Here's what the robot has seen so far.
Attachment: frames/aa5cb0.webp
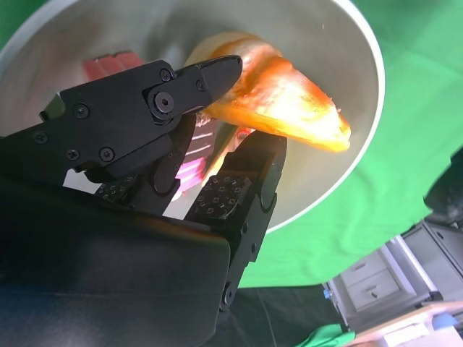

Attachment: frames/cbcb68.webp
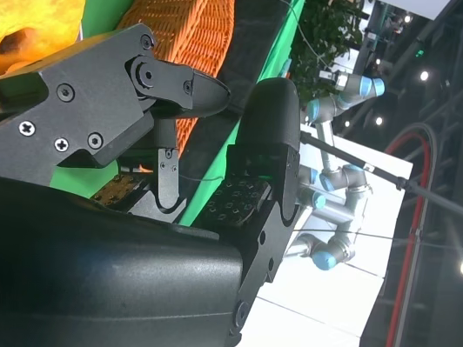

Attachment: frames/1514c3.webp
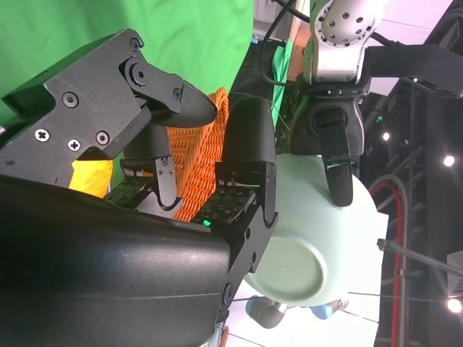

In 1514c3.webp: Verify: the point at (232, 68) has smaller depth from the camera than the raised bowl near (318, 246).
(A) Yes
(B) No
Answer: (B) No
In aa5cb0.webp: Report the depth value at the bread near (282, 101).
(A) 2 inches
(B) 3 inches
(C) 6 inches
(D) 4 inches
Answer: (C) 6 inches
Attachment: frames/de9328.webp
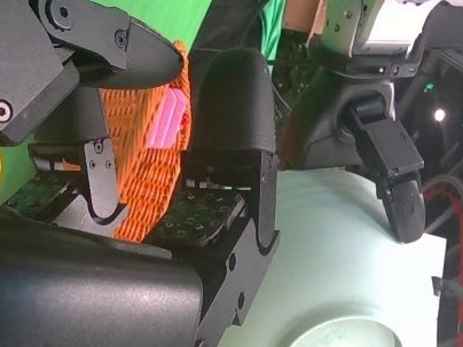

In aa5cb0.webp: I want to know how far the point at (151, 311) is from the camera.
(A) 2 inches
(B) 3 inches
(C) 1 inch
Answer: (B) 3 inches
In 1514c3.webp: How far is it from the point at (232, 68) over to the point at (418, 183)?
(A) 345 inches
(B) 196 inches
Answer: (B) 196 inches
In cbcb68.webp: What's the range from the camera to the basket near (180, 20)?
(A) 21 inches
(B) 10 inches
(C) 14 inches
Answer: (C) 14 inches
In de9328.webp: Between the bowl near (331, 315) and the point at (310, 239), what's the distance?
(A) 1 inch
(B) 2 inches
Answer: (B) 2 inches
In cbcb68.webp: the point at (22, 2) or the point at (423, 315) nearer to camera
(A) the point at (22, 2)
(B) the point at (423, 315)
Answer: (A) the point at (22, 2)
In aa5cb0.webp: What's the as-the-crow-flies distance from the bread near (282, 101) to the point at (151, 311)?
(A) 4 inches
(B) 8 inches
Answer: (A) 4 inches
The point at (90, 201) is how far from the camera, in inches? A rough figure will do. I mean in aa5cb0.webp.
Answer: 3 inches
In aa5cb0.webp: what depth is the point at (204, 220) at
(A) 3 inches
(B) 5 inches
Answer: (B) 5 inches
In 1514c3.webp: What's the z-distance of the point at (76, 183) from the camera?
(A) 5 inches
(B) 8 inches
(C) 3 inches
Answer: (B) 8 inches
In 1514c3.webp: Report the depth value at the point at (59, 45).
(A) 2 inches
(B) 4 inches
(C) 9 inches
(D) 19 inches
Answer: (C) 9 inches
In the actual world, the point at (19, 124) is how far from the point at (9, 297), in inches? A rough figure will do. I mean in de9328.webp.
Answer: 2 inches
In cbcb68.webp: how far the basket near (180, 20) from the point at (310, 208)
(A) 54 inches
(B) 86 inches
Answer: (A) 54 inches
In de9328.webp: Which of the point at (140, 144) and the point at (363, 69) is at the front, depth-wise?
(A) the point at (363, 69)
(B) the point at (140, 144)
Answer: (A) the point at (363, 69)
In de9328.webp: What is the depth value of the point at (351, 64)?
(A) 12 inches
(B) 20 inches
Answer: (A) 12 inches
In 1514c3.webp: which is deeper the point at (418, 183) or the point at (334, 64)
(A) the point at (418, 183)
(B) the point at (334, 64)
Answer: (A) the point at (418, 183)
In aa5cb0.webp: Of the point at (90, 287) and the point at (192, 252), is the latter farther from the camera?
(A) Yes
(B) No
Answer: (A) Yes
